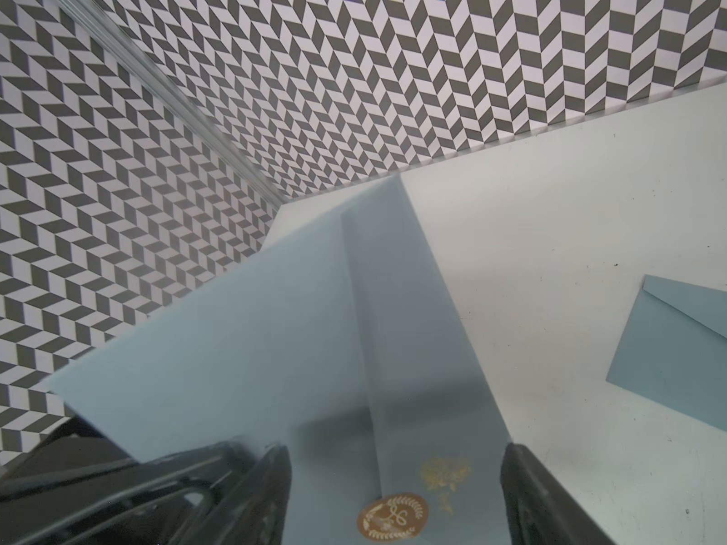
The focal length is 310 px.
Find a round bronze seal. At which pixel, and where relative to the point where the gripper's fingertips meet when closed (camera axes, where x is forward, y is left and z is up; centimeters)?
(392, 517), offset (1.2, -0.5, -2.7)

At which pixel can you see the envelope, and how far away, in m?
(252, 339), 0.082 m

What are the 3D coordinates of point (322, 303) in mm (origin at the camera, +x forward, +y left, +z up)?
(79, 10, -8)

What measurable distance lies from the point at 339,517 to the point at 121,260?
23.91 inches

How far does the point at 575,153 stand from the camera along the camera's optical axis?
1.301 feet

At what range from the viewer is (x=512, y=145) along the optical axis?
459 millimetres

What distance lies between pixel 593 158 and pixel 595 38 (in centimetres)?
12.5

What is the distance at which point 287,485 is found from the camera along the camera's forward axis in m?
0.09

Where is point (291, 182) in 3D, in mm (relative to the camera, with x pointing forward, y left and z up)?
(730, 164, 194)

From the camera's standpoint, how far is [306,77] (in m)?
0.51

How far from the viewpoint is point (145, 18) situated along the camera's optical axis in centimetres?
51.7

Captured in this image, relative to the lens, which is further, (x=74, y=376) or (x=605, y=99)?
(x=605, y=99)

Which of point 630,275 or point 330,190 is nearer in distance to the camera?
point 630,275

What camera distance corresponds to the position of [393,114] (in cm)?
51.0

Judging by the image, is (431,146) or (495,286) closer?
(495,286)

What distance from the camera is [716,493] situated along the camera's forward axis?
19.4 cm

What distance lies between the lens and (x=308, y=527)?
0.11 meters

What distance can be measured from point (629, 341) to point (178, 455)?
346mm

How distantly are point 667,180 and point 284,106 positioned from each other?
562mm
